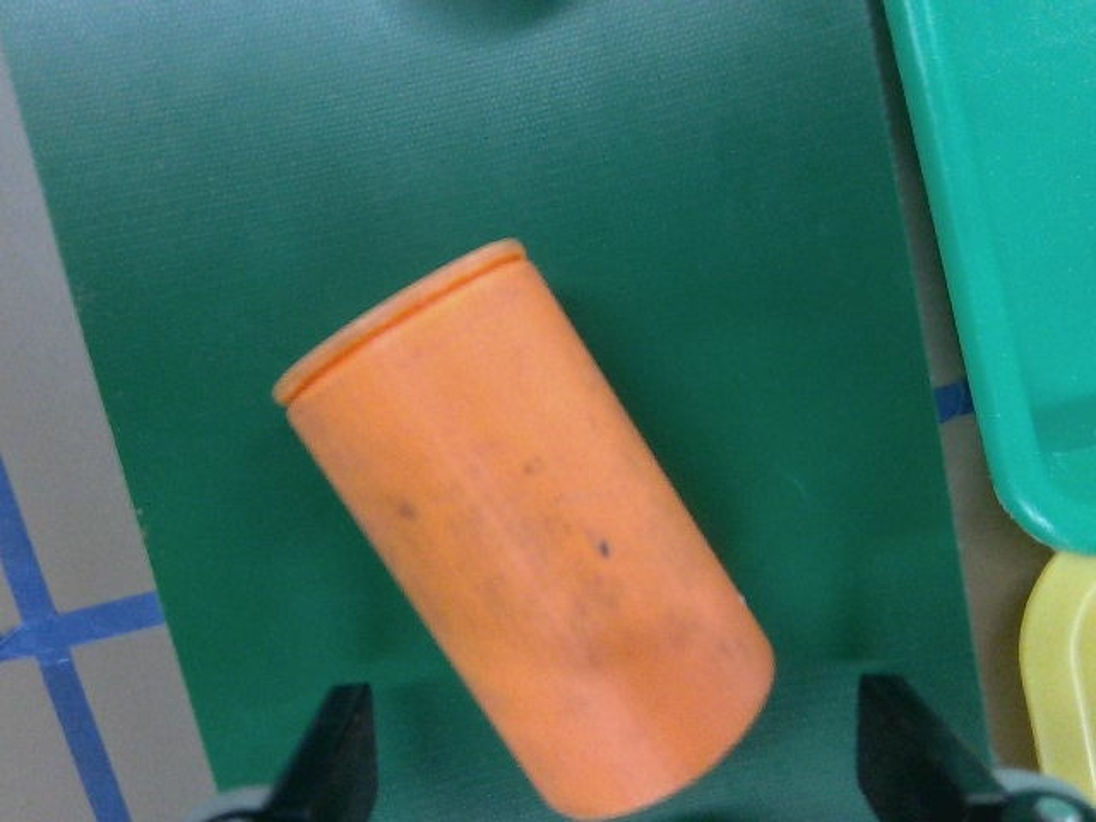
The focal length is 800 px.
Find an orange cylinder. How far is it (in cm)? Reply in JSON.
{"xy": [458, 415], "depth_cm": 11.4}
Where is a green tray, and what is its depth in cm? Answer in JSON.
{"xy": [257, 166], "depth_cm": 14.1}
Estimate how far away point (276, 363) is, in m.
0.14
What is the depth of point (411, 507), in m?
0.12
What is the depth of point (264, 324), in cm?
14.4
